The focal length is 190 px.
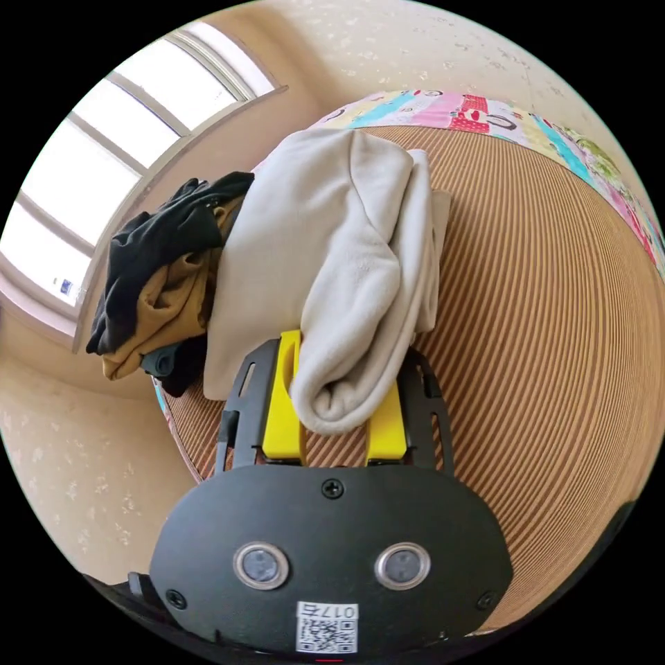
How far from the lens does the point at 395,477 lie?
0.150ft

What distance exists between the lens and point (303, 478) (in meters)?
0.046
